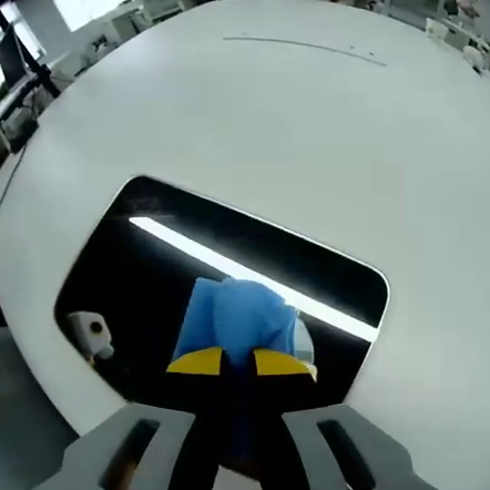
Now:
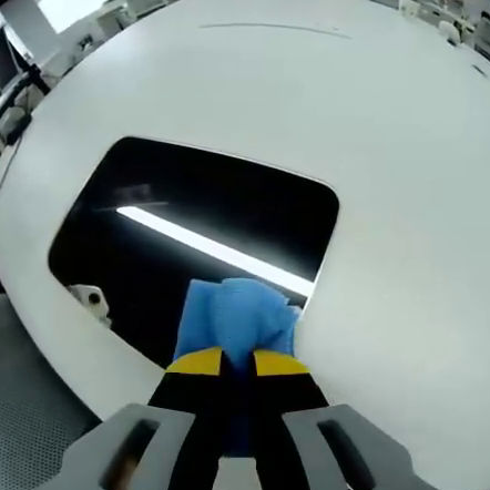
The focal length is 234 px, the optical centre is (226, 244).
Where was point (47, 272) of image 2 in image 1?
[53, 324]
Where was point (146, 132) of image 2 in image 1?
[161, 171]
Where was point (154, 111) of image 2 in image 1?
[174, 144]
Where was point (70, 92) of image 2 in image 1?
[78, 102]
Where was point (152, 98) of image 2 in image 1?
[171, 125]
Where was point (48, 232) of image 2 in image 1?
[53, 275]
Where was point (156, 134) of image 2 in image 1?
[178, 177]
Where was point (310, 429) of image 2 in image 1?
on the gripper
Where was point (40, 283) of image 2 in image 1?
[47, 331]
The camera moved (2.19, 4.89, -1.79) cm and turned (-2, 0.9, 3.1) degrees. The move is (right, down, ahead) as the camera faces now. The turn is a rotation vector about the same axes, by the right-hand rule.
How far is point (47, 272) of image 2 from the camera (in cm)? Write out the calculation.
Same point in image 1: (53, 324)
Lens distortion: too large to triangulate
Depth ≈ 18.9 cm
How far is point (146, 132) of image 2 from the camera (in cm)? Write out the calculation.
Same point in image 1: (161, 171)
Lens distortion: too large to triangulate
Depth ≈ 21.7 cm
